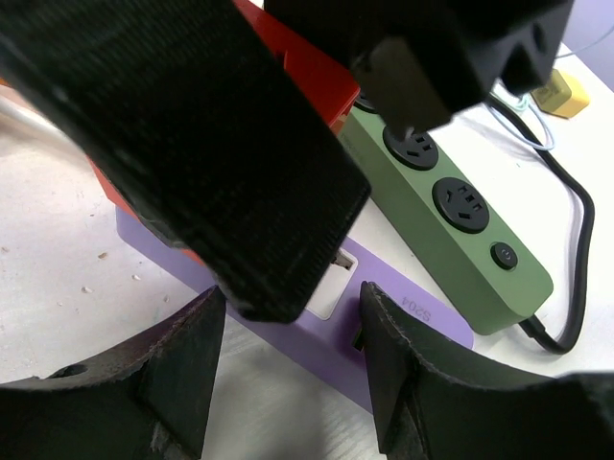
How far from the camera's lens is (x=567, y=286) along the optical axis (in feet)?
0.825

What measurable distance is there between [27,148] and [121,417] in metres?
0.154

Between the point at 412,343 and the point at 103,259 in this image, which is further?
the point at 103,259

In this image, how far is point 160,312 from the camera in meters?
0.150

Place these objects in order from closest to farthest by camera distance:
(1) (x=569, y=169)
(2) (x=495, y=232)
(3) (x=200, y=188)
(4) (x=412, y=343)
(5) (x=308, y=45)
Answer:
(3) (x=200, y=188)
(4) (x=412, y=343)
(5) (x=308, y=45)
(2) (x=495, y=232)
(1) (x=569, y=169)

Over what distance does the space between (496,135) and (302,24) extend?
0.264m

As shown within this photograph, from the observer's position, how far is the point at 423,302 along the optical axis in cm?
15.9

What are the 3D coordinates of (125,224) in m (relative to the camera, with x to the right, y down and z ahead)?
(-0.077, -0.003, 0.153)

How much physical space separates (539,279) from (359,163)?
0.118m

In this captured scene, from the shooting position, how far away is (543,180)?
1.012 feet

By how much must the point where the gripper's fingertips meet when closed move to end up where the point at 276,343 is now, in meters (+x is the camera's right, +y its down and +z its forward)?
(-0.007, 0.022, 0.007)

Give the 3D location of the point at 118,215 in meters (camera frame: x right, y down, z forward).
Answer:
(-0.080, -0.007, 0.153)

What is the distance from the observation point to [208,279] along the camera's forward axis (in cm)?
15.6

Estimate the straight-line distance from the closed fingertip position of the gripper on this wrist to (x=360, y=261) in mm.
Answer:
33

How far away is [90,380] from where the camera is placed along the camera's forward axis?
6.6 centimetres

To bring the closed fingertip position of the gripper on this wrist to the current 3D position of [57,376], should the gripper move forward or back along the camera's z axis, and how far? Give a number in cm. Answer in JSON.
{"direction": "back", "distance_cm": 7.7}

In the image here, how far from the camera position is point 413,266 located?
0.211m

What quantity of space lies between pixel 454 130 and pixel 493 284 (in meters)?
0.156

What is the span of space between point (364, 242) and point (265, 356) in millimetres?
83

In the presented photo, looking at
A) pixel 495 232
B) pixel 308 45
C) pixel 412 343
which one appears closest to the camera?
pixel 412 343

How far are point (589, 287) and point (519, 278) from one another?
0.106 metres

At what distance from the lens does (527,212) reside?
278 mm

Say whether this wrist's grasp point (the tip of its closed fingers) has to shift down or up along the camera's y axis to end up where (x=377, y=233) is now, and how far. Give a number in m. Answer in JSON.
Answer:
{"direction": "up", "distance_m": 0.024}

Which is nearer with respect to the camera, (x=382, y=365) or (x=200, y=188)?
(x=200, y=188)

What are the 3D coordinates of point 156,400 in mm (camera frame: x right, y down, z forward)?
(-33, 35, 78)

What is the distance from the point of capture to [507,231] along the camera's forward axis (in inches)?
8.26
